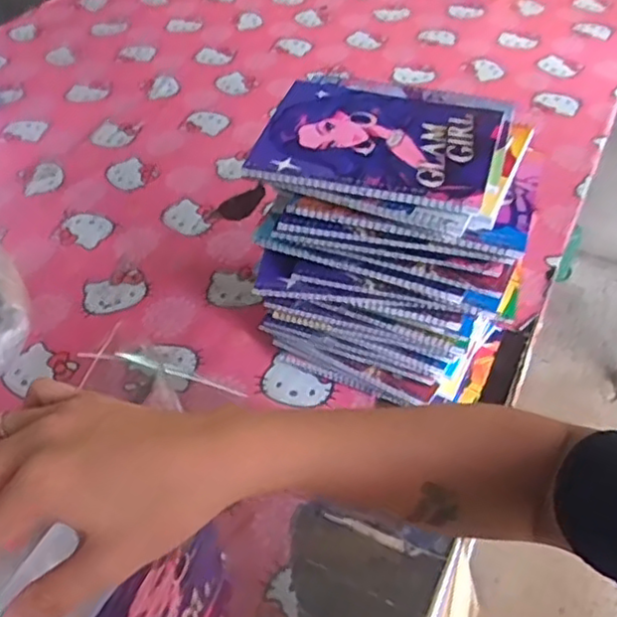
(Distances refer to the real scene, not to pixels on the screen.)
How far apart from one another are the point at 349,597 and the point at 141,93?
983 millimetres

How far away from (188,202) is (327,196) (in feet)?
1.566

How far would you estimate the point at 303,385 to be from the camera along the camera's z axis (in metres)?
0.761

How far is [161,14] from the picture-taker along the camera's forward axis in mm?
1497

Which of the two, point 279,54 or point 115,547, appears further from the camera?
point 279,54

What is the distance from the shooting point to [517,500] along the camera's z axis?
15.66 inches

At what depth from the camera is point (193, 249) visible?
907 millimetres

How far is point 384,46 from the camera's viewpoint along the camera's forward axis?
1400 mm

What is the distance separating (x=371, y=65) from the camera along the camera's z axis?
4.465 ft

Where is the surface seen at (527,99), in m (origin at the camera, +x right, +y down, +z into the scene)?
(0.406, -0.389, 1.283)

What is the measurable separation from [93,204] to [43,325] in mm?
248

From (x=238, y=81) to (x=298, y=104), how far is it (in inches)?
27.47

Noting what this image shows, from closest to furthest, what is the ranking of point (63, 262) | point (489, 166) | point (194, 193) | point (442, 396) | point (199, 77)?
point (489, 166), point (442, 396), point (63, 262), point (194, 193), point (199, 77)

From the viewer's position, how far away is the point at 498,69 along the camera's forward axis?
51.76 inches

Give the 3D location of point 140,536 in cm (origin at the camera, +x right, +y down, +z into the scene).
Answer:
(-7.3, 9.9, 29.2)

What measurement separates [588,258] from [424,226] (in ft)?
6.467

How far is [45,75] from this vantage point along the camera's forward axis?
1.322m

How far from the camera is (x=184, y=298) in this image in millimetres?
855

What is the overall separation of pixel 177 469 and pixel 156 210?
2.421ft

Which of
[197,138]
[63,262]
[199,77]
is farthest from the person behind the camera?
[199,77]

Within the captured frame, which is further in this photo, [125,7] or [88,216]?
[125,7]

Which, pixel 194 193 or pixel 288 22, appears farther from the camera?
pixel 288 22

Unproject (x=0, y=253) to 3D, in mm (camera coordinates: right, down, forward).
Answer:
(-364, -65, 784)
